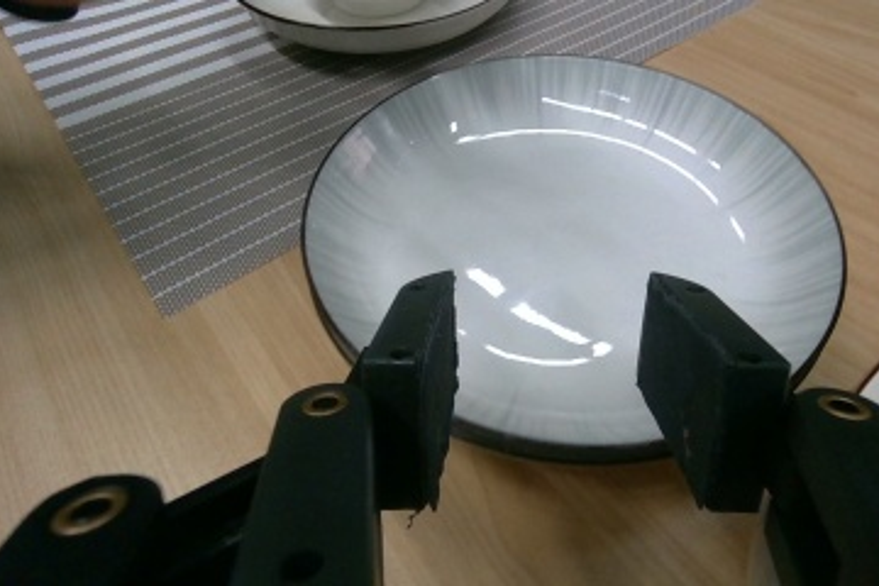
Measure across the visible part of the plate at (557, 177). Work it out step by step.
Real size ≈ 16.7 cm
Edges: (306, 258), (843, 258)
Size in the image = 843 - 306 = 537 px
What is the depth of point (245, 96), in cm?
28.5
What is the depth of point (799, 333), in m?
0.15
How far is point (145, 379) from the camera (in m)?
0.18
